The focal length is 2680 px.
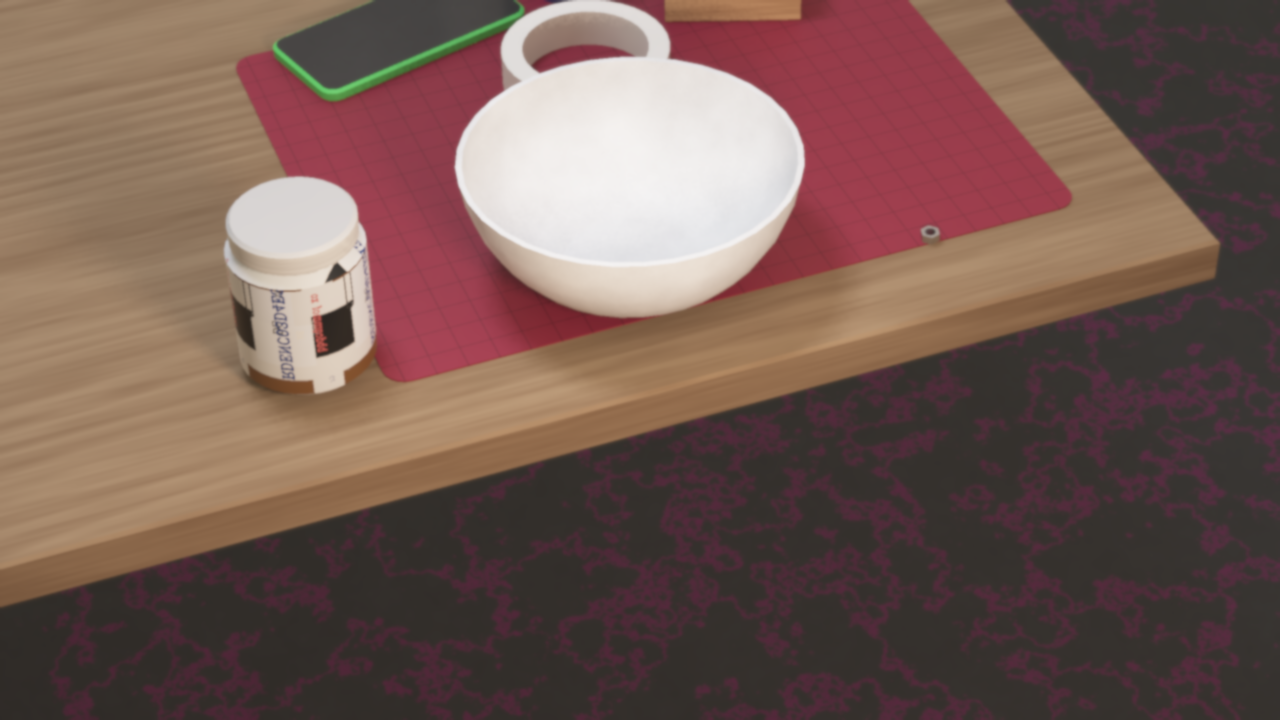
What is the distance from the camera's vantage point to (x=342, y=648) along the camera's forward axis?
234.3 centimetres

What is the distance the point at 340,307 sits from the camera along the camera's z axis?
1.365 metres

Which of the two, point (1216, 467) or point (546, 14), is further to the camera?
point (1216, 467)

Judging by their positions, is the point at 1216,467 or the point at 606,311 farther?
the point at 1216,467

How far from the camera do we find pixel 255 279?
134.9cm

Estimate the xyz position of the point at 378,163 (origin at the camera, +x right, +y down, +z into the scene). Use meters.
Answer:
(-0.152, -0.114, 1.551)

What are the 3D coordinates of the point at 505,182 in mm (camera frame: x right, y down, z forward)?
(-74, -98, 1479)

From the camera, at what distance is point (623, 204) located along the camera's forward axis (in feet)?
4.946

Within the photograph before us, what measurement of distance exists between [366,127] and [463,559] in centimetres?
90.3

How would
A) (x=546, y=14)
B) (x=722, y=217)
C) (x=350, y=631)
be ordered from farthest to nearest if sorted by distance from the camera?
(x=350, y=631) > (x=546, y=14) > (x=722, y=217)

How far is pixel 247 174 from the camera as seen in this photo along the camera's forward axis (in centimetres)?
154.7

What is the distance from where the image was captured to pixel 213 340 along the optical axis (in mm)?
1436

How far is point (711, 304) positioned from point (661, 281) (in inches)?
3.43

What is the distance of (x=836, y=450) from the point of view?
2.524 m

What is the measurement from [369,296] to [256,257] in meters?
0.074

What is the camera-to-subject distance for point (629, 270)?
136.1 cm

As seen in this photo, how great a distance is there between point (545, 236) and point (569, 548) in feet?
3.204
